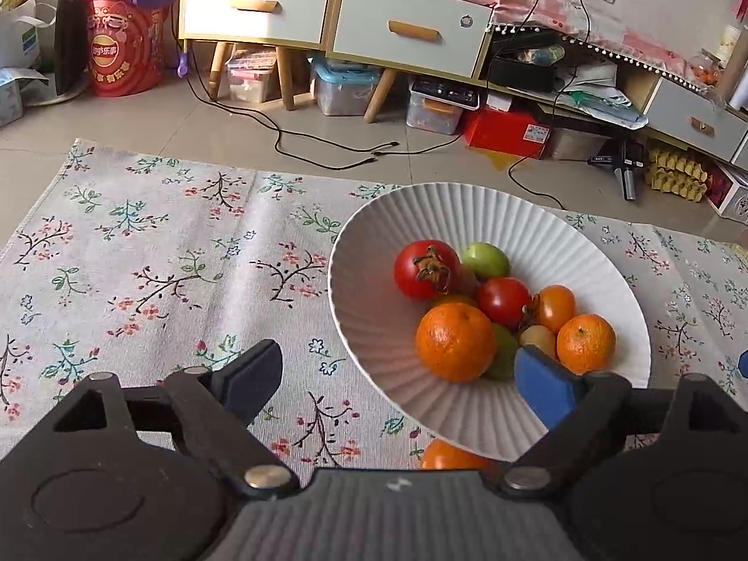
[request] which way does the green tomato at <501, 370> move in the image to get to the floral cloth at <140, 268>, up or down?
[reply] up
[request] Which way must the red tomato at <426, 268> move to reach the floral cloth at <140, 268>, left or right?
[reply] left
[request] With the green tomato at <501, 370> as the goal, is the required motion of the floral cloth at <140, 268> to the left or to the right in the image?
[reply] right
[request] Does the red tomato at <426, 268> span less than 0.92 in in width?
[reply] no
